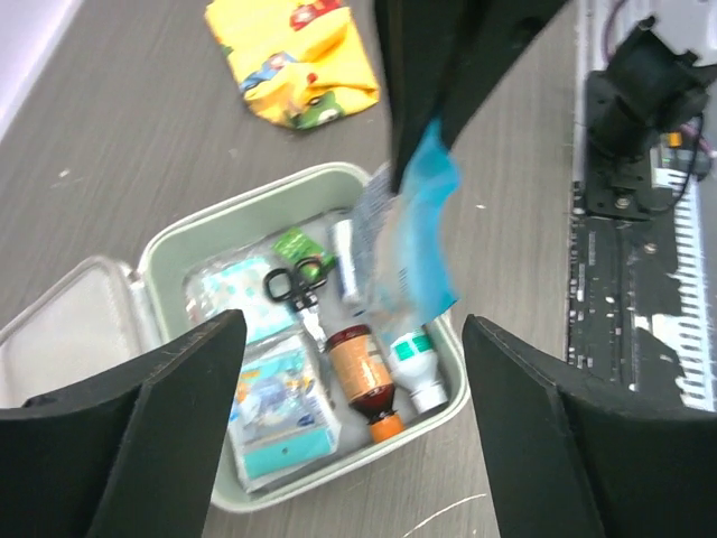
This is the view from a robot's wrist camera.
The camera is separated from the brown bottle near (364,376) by 0.377 m.
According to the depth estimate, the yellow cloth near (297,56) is 0.528 m from the camera.
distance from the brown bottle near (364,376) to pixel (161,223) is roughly 0.297 m
